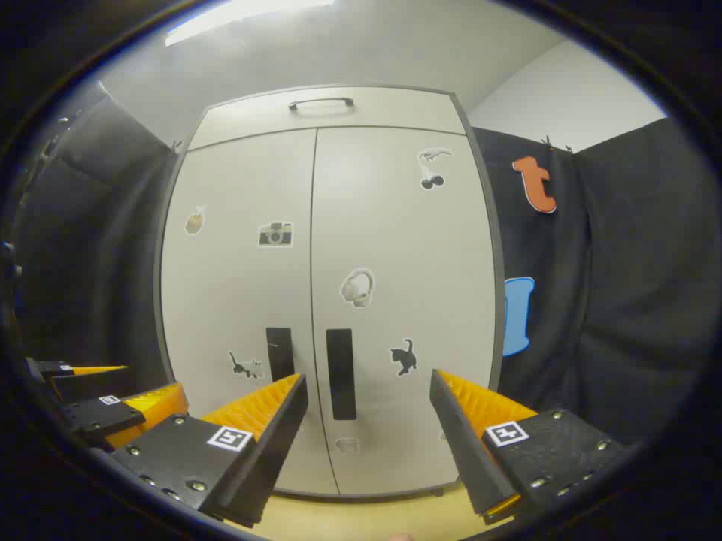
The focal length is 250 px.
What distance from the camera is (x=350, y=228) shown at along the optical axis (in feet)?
0.96

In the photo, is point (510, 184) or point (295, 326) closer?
point (295, 326)

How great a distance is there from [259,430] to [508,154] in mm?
877

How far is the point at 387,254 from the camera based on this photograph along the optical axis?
0.29 metres

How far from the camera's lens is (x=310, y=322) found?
278mm

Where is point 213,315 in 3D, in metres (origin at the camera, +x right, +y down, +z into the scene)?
(-0.202, 0.068, 0.274)

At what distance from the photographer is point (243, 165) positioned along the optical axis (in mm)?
302

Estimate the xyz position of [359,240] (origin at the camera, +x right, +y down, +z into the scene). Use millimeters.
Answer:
(-2, -42, 292)

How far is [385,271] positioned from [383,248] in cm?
3.3

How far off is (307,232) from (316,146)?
158 millimetres

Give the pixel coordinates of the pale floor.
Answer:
[365,518]

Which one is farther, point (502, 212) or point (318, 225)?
point (502, 212)

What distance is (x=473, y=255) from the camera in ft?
0.96

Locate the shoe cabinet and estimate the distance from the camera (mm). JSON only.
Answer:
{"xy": [335, 300], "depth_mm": 283}

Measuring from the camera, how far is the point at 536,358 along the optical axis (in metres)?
0.41

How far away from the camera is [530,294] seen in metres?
0.41

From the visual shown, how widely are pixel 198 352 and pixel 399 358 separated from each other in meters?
0.28

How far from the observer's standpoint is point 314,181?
30.0 centimetres
